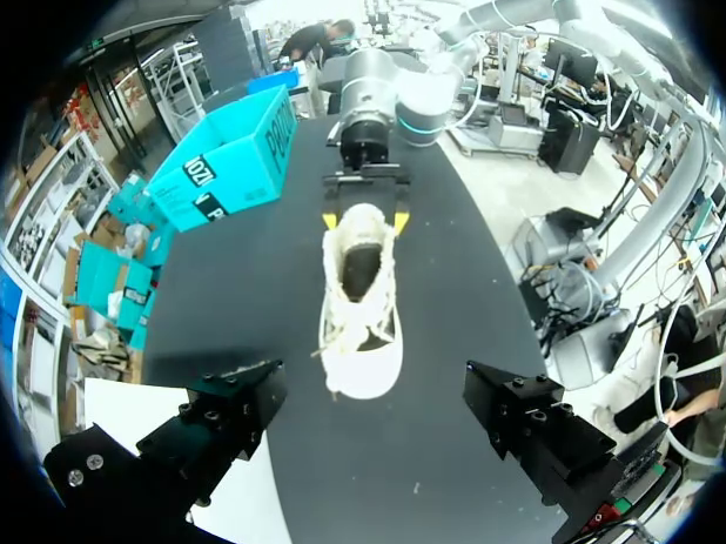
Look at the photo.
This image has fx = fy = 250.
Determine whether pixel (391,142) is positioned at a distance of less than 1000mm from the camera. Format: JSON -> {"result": true}
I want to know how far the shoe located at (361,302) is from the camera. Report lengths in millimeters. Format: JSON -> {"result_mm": 244}
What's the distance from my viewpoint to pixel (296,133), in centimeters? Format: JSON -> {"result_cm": 64.5}
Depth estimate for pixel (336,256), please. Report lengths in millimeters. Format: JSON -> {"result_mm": 278}
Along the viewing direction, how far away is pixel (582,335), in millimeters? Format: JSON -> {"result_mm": 638}
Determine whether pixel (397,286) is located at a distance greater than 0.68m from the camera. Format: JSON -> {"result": false}
